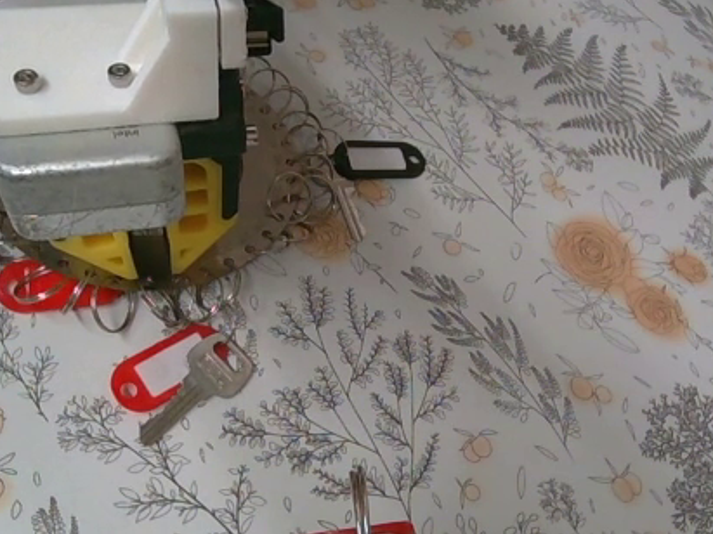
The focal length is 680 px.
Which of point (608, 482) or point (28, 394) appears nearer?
point (28, 394)

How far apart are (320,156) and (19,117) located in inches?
7.92

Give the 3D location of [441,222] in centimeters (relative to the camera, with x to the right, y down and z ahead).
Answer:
(4.2, -2.1, 33.8)

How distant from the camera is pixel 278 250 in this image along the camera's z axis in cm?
30.8

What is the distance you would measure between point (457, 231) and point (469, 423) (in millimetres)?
99

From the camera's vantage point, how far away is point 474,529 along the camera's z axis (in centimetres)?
26.2

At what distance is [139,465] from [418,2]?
313 mm

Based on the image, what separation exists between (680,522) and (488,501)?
90 millimetres

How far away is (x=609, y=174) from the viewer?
384mm

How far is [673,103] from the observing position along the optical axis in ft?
1.407

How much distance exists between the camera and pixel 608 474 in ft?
0.946

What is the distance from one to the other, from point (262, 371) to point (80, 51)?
15.1 centimetres

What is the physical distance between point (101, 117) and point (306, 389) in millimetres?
154

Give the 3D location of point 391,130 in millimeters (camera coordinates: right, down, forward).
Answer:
(18, -70, 362)

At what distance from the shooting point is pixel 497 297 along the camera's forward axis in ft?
1.058

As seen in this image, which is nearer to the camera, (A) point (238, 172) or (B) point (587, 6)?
(A) point (238, 172)

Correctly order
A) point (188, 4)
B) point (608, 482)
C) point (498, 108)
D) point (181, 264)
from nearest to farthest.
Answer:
1. point (188, 4)
2. point (181, 264)
3. point (608, 482)
4. point (498, 108)

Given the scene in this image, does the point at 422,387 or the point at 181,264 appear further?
the point at 422,387

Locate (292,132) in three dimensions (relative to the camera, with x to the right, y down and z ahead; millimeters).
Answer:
(-32, -66, 345)

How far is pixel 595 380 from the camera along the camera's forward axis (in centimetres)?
31.1

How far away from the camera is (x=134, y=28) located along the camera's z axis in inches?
6.31

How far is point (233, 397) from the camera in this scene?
0.268 metres

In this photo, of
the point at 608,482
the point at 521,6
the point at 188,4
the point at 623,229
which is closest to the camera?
the point at 188,4
